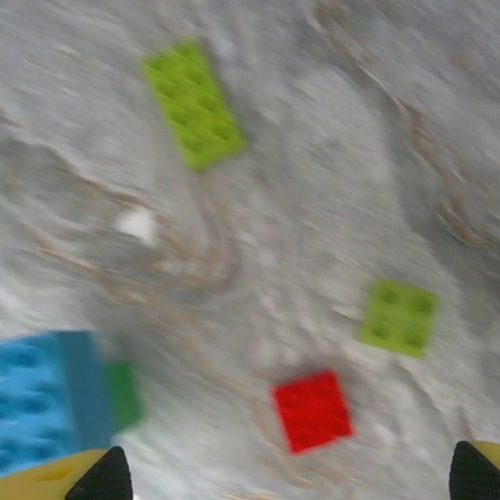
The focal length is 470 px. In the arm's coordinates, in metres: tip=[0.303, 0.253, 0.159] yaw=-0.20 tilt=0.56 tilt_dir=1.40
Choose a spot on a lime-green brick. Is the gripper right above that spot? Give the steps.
Lime-green brick: at (178, 72)
Going straight down, the gripper lands at: (292, 399)
Error right in the picture ≈ -0.055 m
Error up in the picture ≈ 0.164 m
Picture right, in the arm's axes = (cos(yaw), sin(yaw)) = (cos(-0.20), sin(-0.20)) = (0.980, -0.199)
Picture up, in the arm's axes = (-sin(yaw), cos(yaw)) = (0.199, 0.980)
Move = error right × picture right + error up × picture up = -0.055 × (0.980, -0.199) + 0.164 × (0.199, 0.980) = (-0.021, 0.172) m
New position = tip + move = (0.303, 0.253) + (-0.021, 0.172) = (0.282, 0.425) m
Distance to move = √((-0.021)² + 0.172²) = 0.173 m
Lined up (within 0.02 m)? 0.173 ≥ 0.02, so no
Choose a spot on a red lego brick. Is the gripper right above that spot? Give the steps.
Red lego brick: at (312, 410)
Going straight down, the gripper lands at: (292, 399)
Error right in the picture ≈ 0.009 m
Error up in the picture ≈ -0.005 m
Picture right, in the arm's axes = (cos(yaw), sin(yaw)) = (cos(-0.20), sin(-0.20)) = (0.980, -0.199)
Picture up, in the arm's axes = (-sin(yaw), cos(yaw)) = (0.199, 0.980)
Move = error right × picture right + error up × picture up = 0.009 × (0.980, -0.199) + (-0.005) × (0.199, 0.980) = (0.008, -0.007) m
New position = tip + move = (0.303, 0.253) + (0.008, -0.007) = (0.311, 0.246) m
Distance to move = √(0.008² + (-0.007)²) = 0.011 m
Lined up (within 0.02 m)? 0.011 < 0.02, so yes
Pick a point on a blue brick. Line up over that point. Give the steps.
Blue brick: at (36, 386)
Going straight down, the gripper lands at: (292, 399)
Error right in the picture ≈ -0.087 m
Error up in the picture ≈ 0.012 m
Picture right, in the arm's axes = (cos(yaw), sin(yaw)) = (cos(-0.20), sin(-0.20)) = (0.980, -0.199)
Picture up, in the arm's axes = (-sin(yaw), cos(yaw)) = (0.199, 0.980)
Move = error right × picture right + error up × picture up = -0.087 × (0.980, -0.199) + 0.012 × (0.199, 0.980) = (-0.083, 0.029) m
New position = tip + move = (0.303, 0.253) + (-0.083, 0.029) = (0.220, 0.282) m
Distance to move = √((-0.083)² + 0.029²) = 0.088 m
Lined up before moving (within 0.02 m)? 0.088 ≥ 0.02, so no
